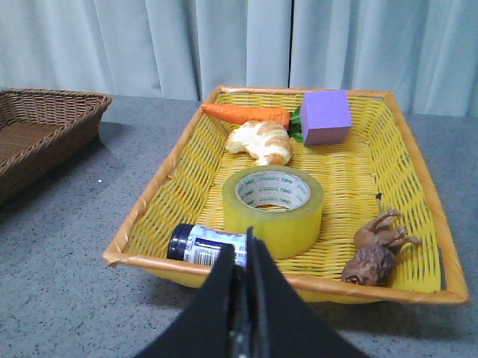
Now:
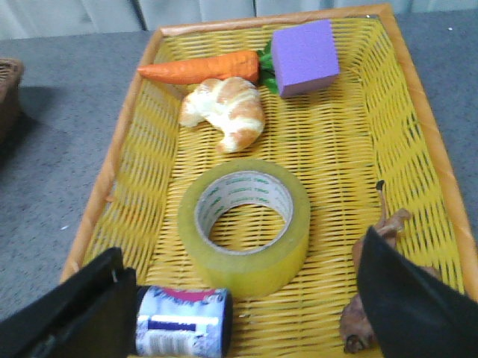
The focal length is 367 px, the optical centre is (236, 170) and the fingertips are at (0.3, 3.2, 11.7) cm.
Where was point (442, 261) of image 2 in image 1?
[422, 235]
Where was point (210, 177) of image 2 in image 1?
[248, 172]
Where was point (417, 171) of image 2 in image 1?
[407, 186]
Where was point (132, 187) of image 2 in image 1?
[185, 177]
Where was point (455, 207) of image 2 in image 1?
[433, 200]
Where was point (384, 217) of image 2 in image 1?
[380, 215]
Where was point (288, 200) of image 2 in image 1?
[307, 191]
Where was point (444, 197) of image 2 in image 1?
[425, 196]
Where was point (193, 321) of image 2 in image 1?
[230, 242]
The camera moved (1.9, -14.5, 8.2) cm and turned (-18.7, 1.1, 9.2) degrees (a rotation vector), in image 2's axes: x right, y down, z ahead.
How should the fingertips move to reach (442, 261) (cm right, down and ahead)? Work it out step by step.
Match in image 1: (422, 235)
Lens distortion: small
With the camera's turn undone = (422, 235) rotated by (18.7, -1.1, -9.2) degrees = (413, 84)
Shift in y = 84 - 261 = -177 px
Pixels from centre = 84 - 170 = -86 px
Depth = (focal length * move down - pixels from centre * move ahead) / shift = (367 * (-14.5) - (-86) * 8.2) / (-177) = (-5321.5 - (-705.2)) / (-177) = -4616.3 / (-177) = 26.1 cm
Right of the camera ~ 14.5 cm
Down from the camera ~ 6.4 cm
From the fingertips = (right, down, depth) - fingertips = (14.5, 6.4, 26.1) - (0.3, 3.2, 11.7) = (14.2, 3.2, 14.4) cm
If I closed now, would that point be between the fingertips? no
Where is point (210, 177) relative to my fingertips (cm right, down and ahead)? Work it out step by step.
Match in image 1: (248, 172)
Lens distortion: small
With the camera's turn undone = (248, 172) rotated by (18.7, -1.1, -9.2) degrees = (232, 47)
Shift in y = 47 - 177 = -130 px
Pixels from centre = 47 - 170 = -123 px
Depth = (focal length * move down - pixels from centre * move ahead) / shift = (367 * (-14.5) - (-123) * 8.2) / (-130) = (-5321.5 - (-1008.6)) / (-130) = -4312.9 / (-130) = 33.2 cm
Right of the camera = (x - centre x) * depth / focal length = (210 - 236) * 33.2 / 367 = -2.4 cm
Down from the camera = (y - centre y) * depth / focal length = (177 - 170) * 33.2 / 367 = 0.6 cm
From the fingertips = (right, down, depth) - fingertips = (-2.4, 0.6, 33.2) - (0.3, 3.2, 11.7) = (-2.7, -2.6, 21.5) cm
If I closed now, would that point be between the fingertips? no
